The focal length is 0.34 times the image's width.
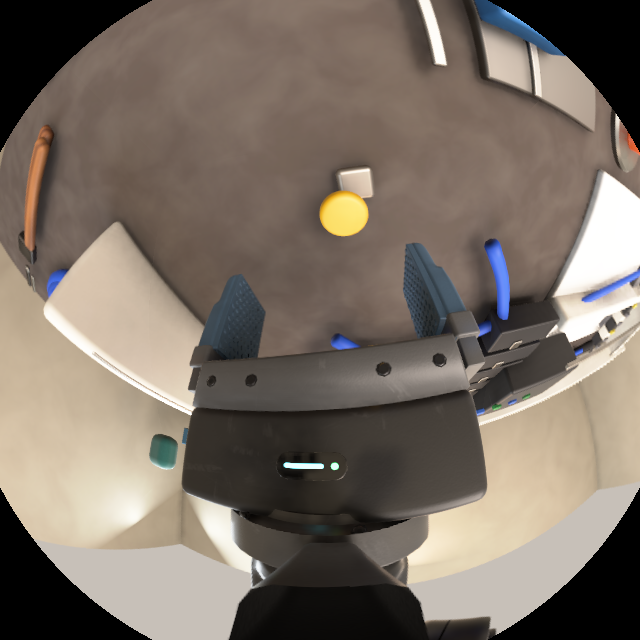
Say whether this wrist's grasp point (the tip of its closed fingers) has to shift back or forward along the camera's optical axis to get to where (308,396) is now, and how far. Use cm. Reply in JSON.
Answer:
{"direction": "back", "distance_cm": 6.8}

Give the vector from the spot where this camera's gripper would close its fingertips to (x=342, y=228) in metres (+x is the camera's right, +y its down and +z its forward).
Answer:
(0.011, -0.037, 0.005)

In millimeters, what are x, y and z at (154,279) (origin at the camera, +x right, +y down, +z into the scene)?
(-181, -44, 187)

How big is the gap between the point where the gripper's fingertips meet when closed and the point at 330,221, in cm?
4.0

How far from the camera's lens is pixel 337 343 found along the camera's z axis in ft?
0.774

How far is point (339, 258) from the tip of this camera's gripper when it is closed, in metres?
0.074

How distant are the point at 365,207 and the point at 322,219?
29mm

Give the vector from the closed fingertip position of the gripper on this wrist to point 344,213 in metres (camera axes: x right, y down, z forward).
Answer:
(0.012, -0.044, -0.004)

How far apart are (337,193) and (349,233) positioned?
0.029m

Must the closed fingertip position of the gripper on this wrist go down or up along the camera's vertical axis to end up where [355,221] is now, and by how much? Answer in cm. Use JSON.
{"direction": "up", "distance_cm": 4.0}

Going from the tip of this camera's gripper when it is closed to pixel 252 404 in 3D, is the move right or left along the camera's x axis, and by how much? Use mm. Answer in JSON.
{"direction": "left", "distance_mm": 25}

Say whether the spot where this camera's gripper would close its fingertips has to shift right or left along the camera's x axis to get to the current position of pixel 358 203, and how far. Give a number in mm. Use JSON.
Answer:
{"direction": "right", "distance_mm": 20}

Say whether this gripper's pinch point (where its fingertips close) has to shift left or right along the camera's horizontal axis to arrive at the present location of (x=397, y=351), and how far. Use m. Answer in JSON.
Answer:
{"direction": "right", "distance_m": 0.020}

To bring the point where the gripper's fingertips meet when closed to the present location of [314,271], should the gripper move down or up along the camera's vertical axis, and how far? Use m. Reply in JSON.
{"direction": "up", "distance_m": 0.023}

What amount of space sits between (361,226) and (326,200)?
29mm

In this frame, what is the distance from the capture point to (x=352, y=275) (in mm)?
210

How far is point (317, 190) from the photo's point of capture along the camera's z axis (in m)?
0.143

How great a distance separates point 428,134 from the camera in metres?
0.099

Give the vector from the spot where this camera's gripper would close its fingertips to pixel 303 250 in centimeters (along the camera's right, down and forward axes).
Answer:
(-1.8, -3.9, 5.8)

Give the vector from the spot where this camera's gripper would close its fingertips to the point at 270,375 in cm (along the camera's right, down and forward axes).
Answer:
(-2.0, 4.2, -6.0)
